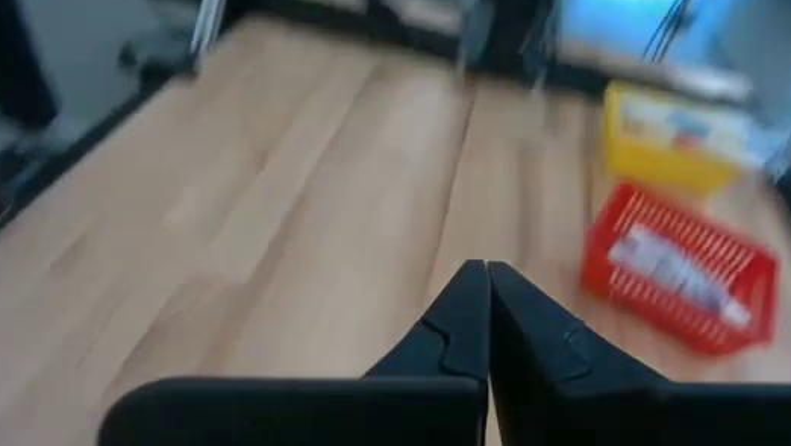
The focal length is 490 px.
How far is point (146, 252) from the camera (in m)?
0.38
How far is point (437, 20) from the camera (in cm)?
75.2
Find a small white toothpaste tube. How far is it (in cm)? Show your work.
Position in the image: (653, 258)
Edges: (620, 239), (743, 305)
Size in pixels = √((743 - 620)² + (305 - 239)²) = 140 px
True size ≈ 12.3 cm
Depth = focal length · true size / size in pixels = 490 · 12.3 / 140 = 43.0 cm
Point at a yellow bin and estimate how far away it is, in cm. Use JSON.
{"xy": [678, 138], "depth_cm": 53.6}
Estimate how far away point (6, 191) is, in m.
0.37
